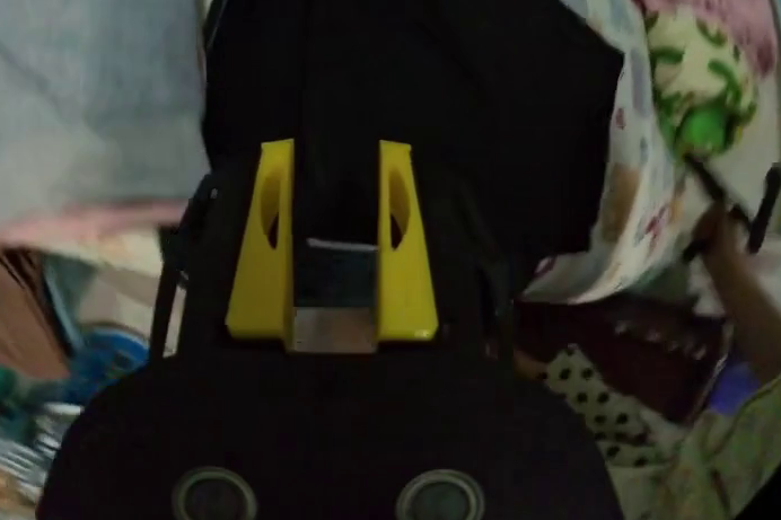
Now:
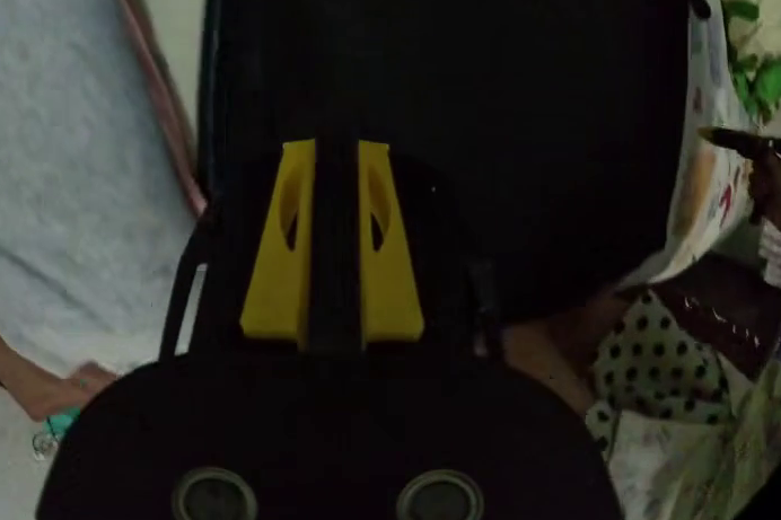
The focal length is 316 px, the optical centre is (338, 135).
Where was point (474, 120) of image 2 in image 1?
[425, 57]
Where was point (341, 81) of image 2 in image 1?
[330, 2]
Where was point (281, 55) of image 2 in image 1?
out of view
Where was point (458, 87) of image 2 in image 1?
[414, 31]
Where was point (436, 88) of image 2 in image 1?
[398, 26]
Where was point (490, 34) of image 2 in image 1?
[441, 3]
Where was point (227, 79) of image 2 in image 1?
out of view
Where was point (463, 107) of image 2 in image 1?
[417, 46]
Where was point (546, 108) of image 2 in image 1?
[482, 69]
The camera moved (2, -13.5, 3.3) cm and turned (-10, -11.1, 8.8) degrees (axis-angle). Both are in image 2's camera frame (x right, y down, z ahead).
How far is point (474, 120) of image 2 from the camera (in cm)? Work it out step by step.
In image 1: (425, 57)
Lens distortion: small
With the camera's turn undone = (425, 57) rotated by (10, 11.1, -8.8) degrees = (484, -33)
Shift in y = -33 - 120 = -153 px
Pixels from centre = -33 - 135 = -168 px
Depth = (focal length * move down - pixels from centre * move ahead) / shift = (316 * (-13.5) - (-168) * 3.3) / (-153) = (-4266 - (-554.4)) / (-153) = -3711.6 / (-153) = 24.3 cm
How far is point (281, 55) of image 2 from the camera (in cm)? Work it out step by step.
In image 1: out of view, so can't triangulate
Estimated depth ~ 21.3 cm
